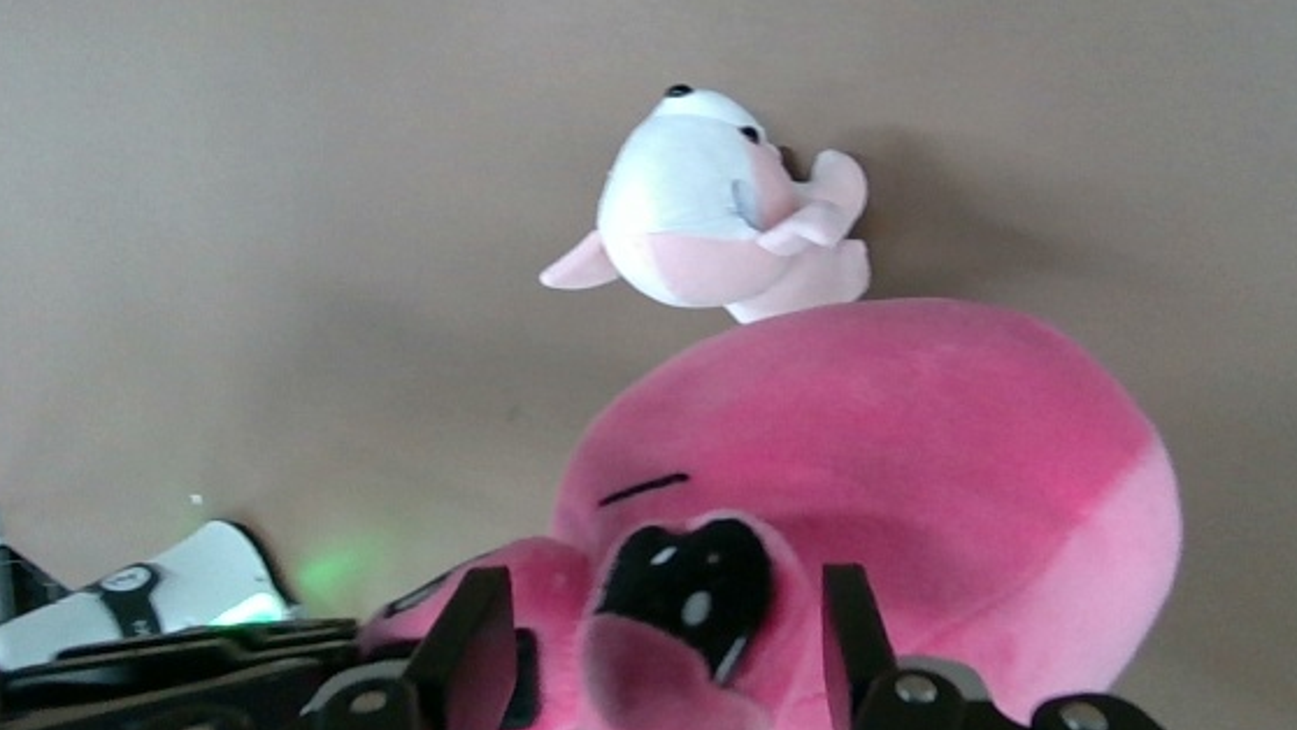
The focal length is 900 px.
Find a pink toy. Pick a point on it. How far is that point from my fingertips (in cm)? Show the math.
Where the fingertips would meet: pixel (664, 605), depth ~ 16.4 cm
Pink toy: pixel (933, 442), depth ~ 19.0 cm
Forward = object depth - fingertip depth = 19.0 - 16.4 = 2.6 cm
Right of the fingertips ~ 5.5 cm
Down from the fingertips ~ -2.5 cm
Distance = sqrt(forward**2 + right**2 + down**2) = sqrt(2.6**2 + 5.5**2 + (-2.5)**2) = 6.6 cm
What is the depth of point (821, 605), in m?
0.157
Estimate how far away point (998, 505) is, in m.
0.184
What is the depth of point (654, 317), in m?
0.658
